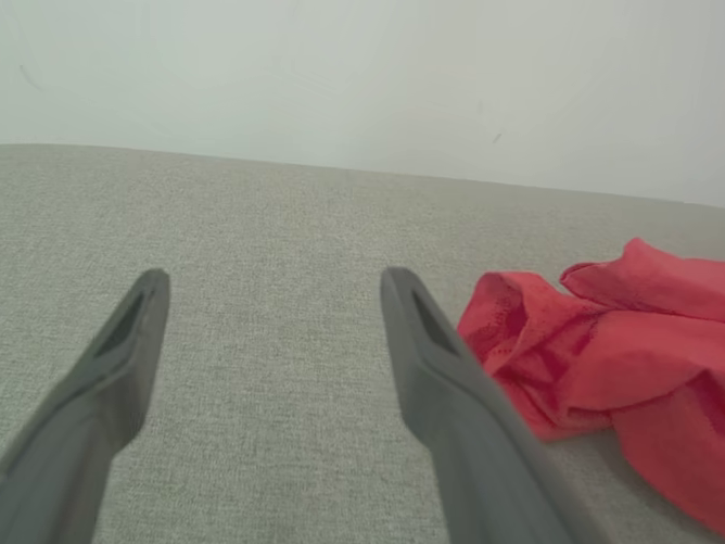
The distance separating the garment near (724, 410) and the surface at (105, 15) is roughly 64.7 centimetres.
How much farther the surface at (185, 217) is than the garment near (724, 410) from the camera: 13.5 centimetres.
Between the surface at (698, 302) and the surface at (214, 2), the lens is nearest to the surface at (698, 302).
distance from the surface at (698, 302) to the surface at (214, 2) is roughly 54.4 centimetres
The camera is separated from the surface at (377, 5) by 59.9 centimetres.
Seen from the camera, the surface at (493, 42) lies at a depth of 63.5 centimetres.
